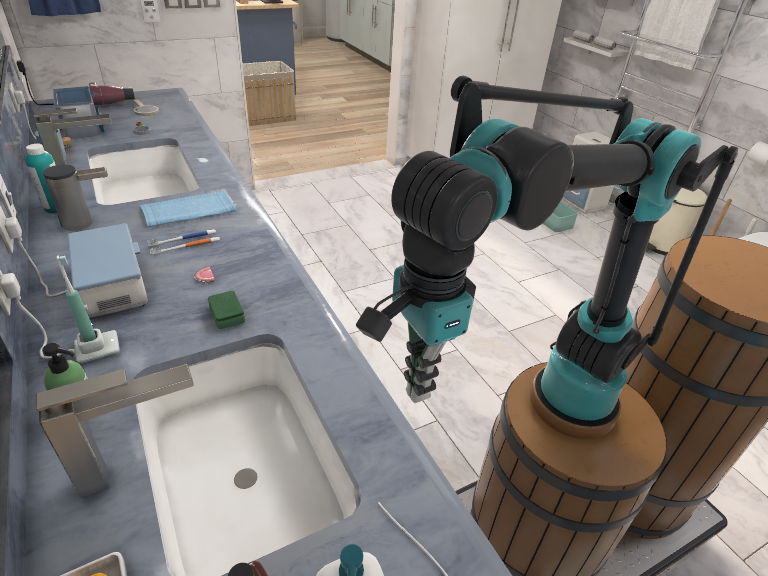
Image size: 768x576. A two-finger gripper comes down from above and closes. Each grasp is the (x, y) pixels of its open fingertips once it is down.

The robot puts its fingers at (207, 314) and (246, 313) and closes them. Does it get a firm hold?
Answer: Yes

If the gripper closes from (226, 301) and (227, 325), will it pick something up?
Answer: No

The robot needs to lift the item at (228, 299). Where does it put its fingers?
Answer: [[208, 318], [245, 308]]

